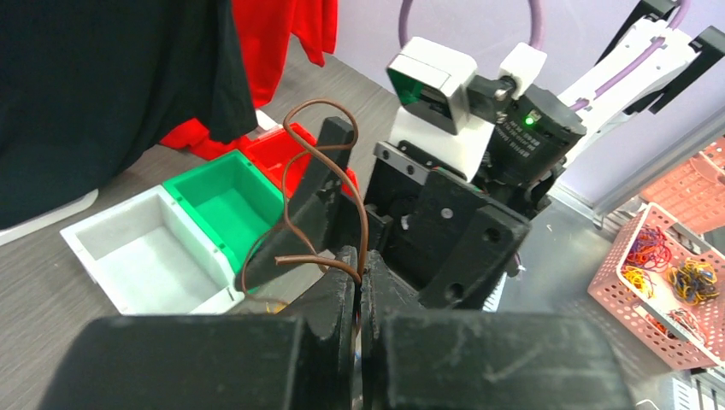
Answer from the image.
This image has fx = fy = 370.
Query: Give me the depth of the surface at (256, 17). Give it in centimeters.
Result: around 61.4 cm
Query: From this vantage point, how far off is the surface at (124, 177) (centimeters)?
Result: around 55.8 cm
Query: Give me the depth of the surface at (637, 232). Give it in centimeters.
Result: around 72.0 cm
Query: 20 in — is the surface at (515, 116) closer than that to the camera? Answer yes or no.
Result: yes
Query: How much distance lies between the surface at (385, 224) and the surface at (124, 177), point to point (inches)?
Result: around 19.7 in
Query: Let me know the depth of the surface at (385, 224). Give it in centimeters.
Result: around 23.3 cm
